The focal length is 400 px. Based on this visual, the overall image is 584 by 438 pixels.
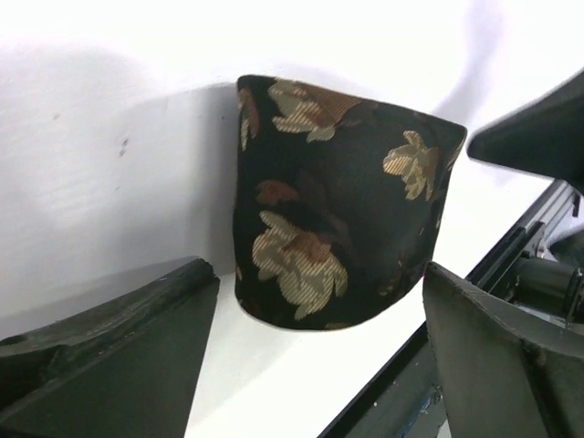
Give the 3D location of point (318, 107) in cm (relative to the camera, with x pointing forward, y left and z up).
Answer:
(11.9, -0.8, 3.4)

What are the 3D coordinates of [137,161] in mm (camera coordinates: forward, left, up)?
(129, 48, 18)

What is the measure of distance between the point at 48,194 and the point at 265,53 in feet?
0.291

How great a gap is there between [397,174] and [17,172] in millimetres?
106

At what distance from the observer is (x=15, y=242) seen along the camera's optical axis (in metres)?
0.112

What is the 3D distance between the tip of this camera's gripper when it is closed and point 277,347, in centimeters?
6.4

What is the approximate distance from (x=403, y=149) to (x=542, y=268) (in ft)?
1.269

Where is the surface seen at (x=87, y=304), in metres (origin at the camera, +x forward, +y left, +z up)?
(0.128, 0.063, -0.026)

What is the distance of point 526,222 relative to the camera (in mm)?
452

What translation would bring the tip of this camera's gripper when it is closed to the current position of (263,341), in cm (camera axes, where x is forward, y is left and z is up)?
(3.6, 2.3, -3.9)

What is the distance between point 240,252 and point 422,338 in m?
0.240

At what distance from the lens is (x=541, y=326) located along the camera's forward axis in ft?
0.263

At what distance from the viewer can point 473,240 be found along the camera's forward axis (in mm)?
340

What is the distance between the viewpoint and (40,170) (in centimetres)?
11.2

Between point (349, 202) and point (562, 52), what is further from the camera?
point (562, 52)

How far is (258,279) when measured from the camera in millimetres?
128

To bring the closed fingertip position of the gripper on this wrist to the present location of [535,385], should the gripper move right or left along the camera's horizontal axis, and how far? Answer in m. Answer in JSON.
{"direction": "right", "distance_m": 0.031}

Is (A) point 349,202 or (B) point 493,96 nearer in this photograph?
(A) point 349,202

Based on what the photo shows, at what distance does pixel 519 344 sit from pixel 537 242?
0.494m

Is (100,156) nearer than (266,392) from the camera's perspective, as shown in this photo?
Yes

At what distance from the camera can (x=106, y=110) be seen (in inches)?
4.72

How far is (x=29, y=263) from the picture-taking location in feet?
0.378

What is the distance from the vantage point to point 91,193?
0.122 meters

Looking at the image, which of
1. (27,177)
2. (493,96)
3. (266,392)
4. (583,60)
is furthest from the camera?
(583,60)

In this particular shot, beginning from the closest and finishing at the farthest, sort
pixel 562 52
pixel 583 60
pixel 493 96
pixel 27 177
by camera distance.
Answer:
pixel 27 177, pixel 493 96, pixel 562 52, pixel 583 60

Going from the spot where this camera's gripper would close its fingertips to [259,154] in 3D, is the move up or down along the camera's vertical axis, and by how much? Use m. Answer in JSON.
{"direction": "up", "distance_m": 0.038}

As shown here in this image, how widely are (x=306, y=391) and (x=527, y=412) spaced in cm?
16.7
